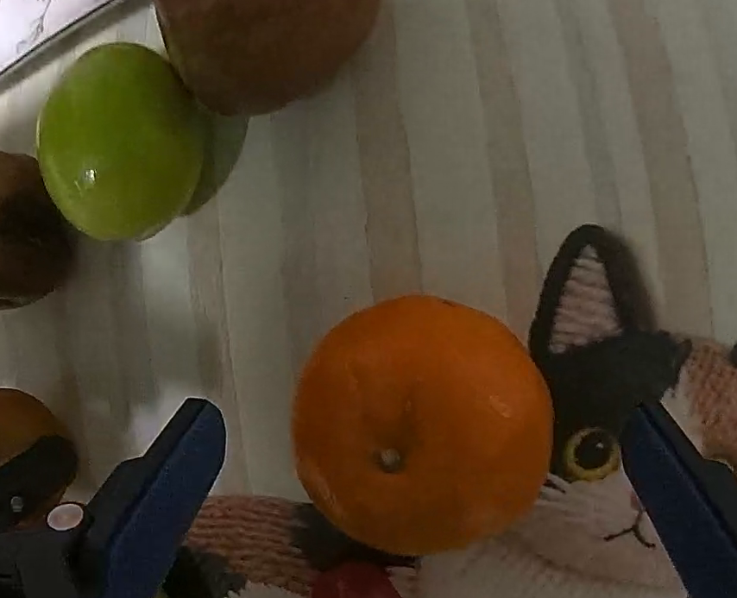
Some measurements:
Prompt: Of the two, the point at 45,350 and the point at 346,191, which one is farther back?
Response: Between the point at 45,350 and the point at 346,191, the greater distance from the camera belongs to the point at 45,350.

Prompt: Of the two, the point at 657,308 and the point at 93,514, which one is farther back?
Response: Between the point at 657,308 and the point at 93,514, the greater distance from the camera belongs to the point at 657,308.

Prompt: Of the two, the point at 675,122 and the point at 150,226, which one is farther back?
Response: Between the point at 675,122 and the point at 150,226, the greater distance from the camera belongs to the point at 150,226.

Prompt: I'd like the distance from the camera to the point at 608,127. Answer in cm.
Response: The range from the camera to the point at 608,127 is 13.5 centimetres.

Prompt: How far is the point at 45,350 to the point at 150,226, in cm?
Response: A string stretched from the point at 45,350 to the point at 150,226 would measure 10.3 centimetres.

